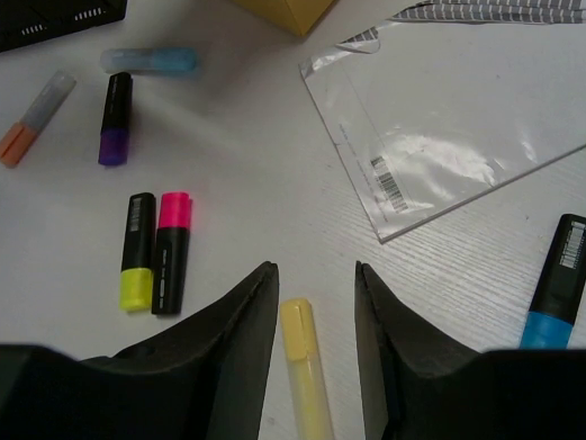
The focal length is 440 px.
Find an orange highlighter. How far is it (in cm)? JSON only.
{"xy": [17, 140], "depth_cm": 46.3}
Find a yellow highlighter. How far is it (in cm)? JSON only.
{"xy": [313, 415], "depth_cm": 29.9}
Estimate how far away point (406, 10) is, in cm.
38.6
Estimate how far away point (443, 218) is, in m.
0.330
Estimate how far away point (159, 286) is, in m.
0.362
